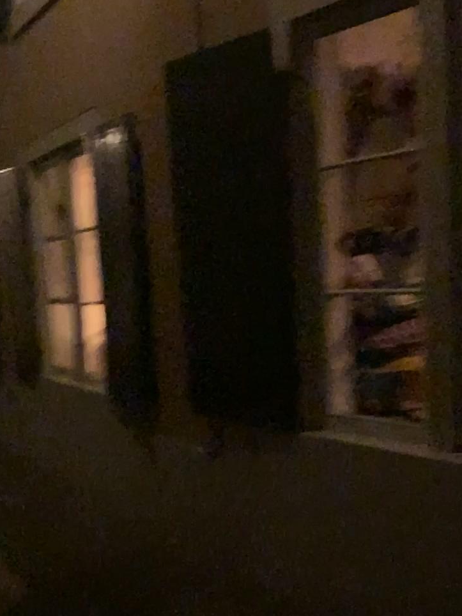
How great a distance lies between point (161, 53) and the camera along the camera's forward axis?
4663mm

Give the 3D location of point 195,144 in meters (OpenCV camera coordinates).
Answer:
(-0.15, -0.68, 4.32)

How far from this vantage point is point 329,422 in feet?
13.0

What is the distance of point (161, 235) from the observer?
15.5ft

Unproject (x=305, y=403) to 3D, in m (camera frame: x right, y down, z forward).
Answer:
(0.29, 0.38, 4.03)

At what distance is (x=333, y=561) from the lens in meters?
3.81

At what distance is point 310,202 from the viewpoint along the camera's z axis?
394 cm

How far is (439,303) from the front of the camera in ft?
11.1

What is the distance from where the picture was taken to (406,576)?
3.51m

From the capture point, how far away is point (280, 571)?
160 inches

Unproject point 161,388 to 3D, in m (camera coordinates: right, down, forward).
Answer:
(-0.33, 0.39, 4.88)

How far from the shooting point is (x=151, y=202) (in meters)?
4.80
